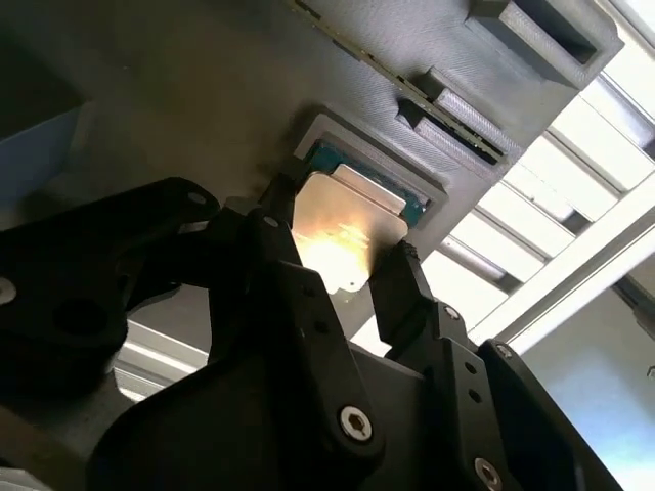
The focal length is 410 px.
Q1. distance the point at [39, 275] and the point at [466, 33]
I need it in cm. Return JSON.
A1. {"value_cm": 13.5}

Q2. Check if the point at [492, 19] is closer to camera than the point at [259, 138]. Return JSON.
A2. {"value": true}

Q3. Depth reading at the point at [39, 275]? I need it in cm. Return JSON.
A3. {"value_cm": 6.5}

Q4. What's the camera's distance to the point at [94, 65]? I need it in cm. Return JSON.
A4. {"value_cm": 13.5}

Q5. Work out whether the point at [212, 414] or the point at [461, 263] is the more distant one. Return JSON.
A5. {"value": "point at [461, 263]"}

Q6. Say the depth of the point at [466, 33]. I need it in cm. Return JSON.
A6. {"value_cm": 13.1}

